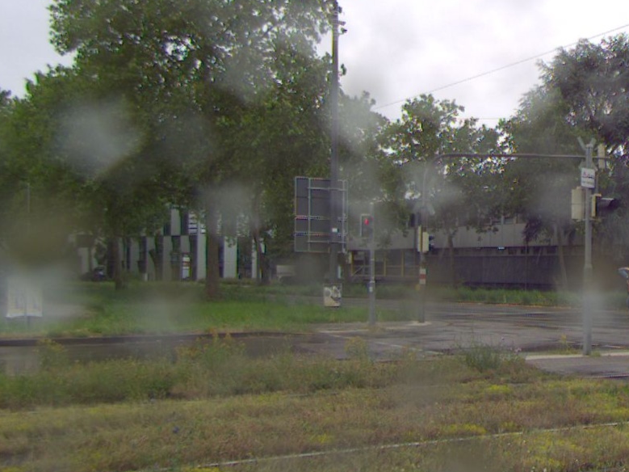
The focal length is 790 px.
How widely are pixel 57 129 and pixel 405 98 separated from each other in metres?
28.8

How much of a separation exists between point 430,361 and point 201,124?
87.3ft

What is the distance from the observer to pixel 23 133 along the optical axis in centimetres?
4524

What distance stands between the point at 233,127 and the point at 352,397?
30.6 m

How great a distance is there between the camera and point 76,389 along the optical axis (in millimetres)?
9512

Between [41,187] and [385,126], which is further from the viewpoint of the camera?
[385,126]

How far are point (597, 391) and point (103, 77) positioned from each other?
30.3 metres

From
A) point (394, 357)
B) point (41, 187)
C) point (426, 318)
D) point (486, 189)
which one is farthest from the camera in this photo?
point (486, 189)

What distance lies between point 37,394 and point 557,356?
762cm

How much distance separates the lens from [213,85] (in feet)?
121

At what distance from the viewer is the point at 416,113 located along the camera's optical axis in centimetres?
5633

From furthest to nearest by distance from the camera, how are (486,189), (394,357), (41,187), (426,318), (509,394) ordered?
(486,189), (41,187), (426,318), (394,357), (509,394)

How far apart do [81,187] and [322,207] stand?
37.5 feet

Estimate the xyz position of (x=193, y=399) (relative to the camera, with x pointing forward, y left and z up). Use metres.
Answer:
(8.72, 1.21, -1.64)

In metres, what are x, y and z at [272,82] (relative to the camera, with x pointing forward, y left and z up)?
(33.87, 1.55, 6.02)

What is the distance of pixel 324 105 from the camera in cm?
3400

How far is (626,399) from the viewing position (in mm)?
8128

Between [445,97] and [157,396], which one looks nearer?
[157,396]

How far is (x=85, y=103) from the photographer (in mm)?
35881

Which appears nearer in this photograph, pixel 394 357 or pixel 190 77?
pixel 394 357

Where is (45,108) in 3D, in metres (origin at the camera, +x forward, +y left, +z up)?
(36.54, 10.80, 5.04)

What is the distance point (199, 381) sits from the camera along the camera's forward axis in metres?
10.1

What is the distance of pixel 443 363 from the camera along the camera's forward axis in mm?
11485
